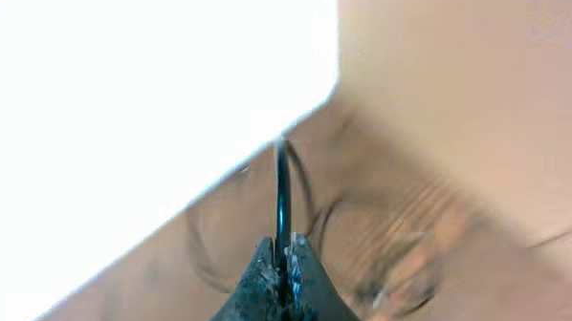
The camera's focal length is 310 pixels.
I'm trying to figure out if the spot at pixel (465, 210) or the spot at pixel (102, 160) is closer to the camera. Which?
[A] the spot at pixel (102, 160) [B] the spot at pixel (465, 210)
[A] the spot at pixel (102, 160)
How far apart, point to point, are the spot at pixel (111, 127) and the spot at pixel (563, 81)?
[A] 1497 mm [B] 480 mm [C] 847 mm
[B] 480 mm
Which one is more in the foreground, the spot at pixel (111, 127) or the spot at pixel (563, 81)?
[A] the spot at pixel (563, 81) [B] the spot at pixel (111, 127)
[A] the spot at pixel (563, 81)
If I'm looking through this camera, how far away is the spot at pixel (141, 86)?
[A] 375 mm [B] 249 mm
[A] 375 mm
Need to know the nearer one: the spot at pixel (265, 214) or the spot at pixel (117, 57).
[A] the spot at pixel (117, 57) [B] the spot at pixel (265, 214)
[A] the spot at pixel (117, 57)
